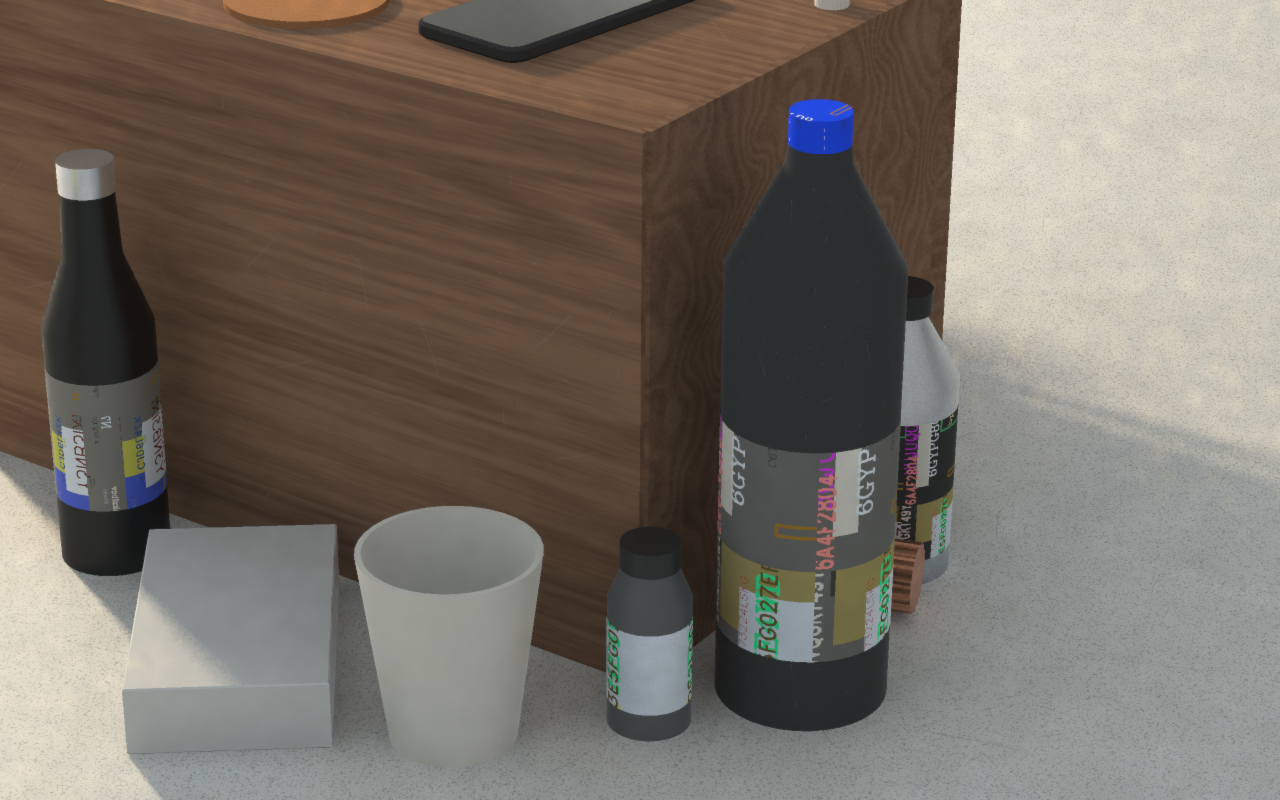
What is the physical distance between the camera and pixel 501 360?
1438 millimetres

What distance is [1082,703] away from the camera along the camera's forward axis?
1.452 meters

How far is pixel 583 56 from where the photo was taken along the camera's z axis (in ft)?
4.698

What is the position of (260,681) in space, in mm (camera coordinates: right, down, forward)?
(-184, 137, 1395)

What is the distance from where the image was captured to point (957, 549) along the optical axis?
159.6 centimetres

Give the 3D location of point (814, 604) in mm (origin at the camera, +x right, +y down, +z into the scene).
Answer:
(85, 99, 1394)

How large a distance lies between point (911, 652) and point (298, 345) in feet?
1.183

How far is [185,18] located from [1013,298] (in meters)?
0.656

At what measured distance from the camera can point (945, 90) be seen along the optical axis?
1580 millimetres

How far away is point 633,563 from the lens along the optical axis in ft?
4.537

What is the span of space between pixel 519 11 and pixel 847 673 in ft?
1.233

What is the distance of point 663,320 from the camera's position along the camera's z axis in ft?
4.555

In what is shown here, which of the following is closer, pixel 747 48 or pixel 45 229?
pixel 747 48

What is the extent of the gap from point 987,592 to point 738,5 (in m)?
0.343

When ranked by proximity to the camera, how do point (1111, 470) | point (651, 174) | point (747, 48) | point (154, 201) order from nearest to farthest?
1. point (651, 174)
2. point (747, 48)
3. point (154, 201)
4. point (1111, 470)

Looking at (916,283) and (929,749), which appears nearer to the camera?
(929,749)

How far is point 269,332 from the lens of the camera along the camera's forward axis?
1527 millimetres
